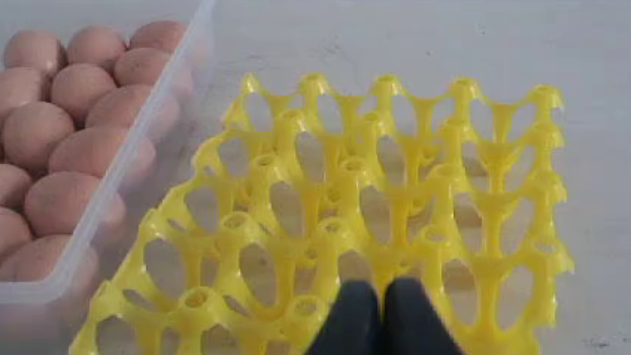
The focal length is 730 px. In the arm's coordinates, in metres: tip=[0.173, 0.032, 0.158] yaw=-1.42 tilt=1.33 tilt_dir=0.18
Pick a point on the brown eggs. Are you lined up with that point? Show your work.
Brown eggs: pixel (39, 134)
Going straight down, the gripper lands: below the image
Offset right in the image ≈ -0.213 m
Offset up in the image ≈ 0.276 m
Image right, in the arm's axes = (cos(yaw), sin(yaw)) = (cos(-1.42), sin(-1.42)) = (0.150, -0.989)
Image up, in the arm's axes = (-sin(yaw), cos(yaw)) = (0.989, 0.150)
Move = offset right × image right + offset up × image up = -0.213 × (0.150, -0.989) + 0.276 × (0.989, 0.150) = (0.241, 0.252) m
Target = tip + move = (0.173, 0.032) + (0.241, 0.252) = (0.414, 0.284) m
Distance to move = √(0.241² + 0.252²) = 0.349 m
Lined up (within 0.02 m)? 0.349 ≥ 0.02, so no
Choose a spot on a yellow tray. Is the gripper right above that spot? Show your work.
Yellow tray: pixel (360, 197)
Going straight down, the gripper lands: below the image
Offset right in the image ≈ -0.029 m
Offset up in the image ≈ 0.260 m
Image right, in the arm's axes = (cos(yaw), sin(yaw)) = (cos(-1.42), sin(-1.42)) = (0.150, -0.989)
Image up, in the arm's axes = (-sin(yaw), cos(yaw)) = (0.989, 0.150)
Move = offset right × image right + offset up × image up = -0.029 × (0.150, -0.989) + 0.260 × (0.989, 0.150) = (0.253, 0.068) m
Target = tip + move = (0.173, 0.032) + (0.253, 0.068) = (0.426, 0.100) m
Distance to move = √(0.253² + 0.068²) = 0.262 m
Lined up (within 0.02 m)? 0.262 ≥ 0.02, so no
